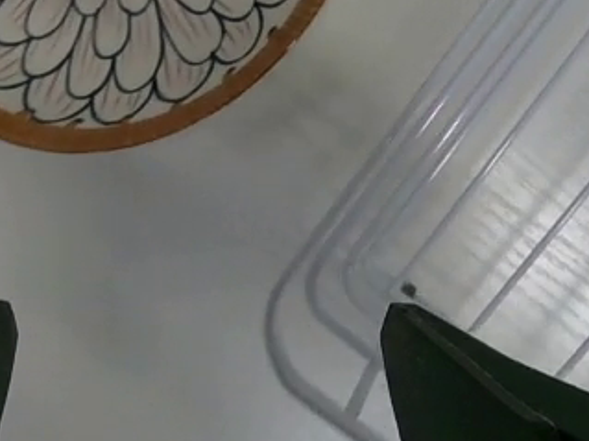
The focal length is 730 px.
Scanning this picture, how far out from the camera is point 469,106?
270 millimetres

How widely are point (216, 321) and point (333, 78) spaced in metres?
0.10

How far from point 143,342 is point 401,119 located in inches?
5.30

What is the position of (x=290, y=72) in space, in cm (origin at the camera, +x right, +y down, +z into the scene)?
(-0.2, -5.6, 27.8)

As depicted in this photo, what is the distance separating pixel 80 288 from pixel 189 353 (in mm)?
53

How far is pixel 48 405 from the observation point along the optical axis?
30.0cm

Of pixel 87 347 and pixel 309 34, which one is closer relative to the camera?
pixel 309 34

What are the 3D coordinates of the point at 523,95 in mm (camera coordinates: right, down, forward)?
(80, -44, 267)

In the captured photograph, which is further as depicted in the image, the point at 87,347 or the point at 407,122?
the point at 87,347

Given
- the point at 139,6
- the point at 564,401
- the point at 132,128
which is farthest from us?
the point at 139,6

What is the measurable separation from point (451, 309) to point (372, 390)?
4.3cm

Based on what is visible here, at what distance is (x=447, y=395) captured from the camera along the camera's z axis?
114 millimetres

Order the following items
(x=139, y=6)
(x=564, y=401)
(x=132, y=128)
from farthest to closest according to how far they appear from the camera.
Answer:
(x=139, y=6), (x=132, y=128), (x=564, y=401)

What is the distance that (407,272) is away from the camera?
0.904 ft

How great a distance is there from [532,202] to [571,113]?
0.109 feet

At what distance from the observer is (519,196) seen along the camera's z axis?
10.58 inches

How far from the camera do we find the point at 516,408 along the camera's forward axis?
9.2cm

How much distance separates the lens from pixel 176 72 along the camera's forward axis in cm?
27.0

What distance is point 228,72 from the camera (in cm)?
25.6

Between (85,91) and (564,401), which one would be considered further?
(85,91)

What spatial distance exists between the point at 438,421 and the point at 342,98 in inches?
6.91

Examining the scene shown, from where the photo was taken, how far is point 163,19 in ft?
0.91

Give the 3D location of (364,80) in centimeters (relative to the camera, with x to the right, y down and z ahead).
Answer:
(2.5, -5.2, 27.4)
